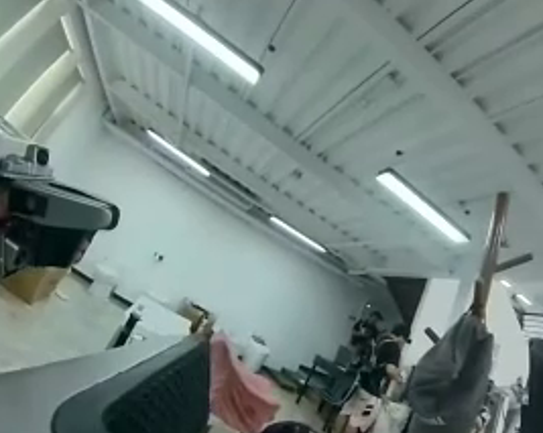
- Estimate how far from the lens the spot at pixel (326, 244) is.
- 5.22 meters
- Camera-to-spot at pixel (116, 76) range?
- 4.41 meters
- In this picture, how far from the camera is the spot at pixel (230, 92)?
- 3.16 meters
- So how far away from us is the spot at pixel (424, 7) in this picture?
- 1.28 meters
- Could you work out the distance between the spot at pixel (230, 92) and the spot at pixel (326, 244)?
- 3.06 meters
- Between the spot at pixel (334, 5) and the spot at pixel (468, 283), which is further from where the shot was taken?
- the spot at pixel (468, 283)
